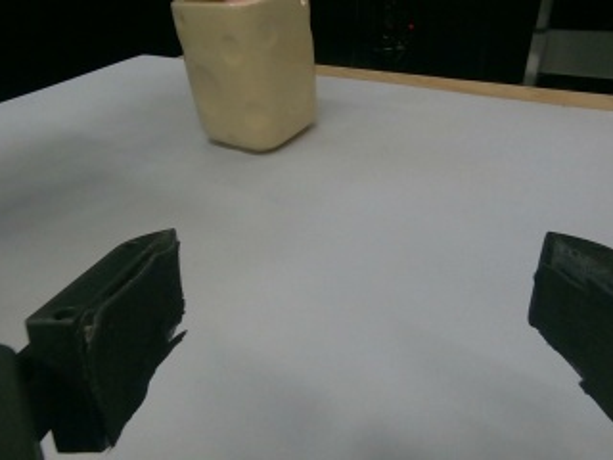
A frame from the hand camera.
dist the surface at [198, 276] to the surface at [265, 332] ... 2.3 inches
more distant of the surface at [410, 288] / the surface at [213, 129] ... the surface at [213, 129]
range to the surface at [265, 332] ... 7.6 inches
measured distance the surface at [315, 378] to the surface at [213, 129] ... 9.5 inches
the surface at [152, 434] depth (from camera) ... 6.3 inches
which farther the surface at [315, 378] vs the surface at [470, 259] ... the surface at [470, 259]
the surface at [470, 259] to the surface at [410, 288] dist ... 1.5 inches
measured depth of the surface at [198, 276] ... 9.0 inches
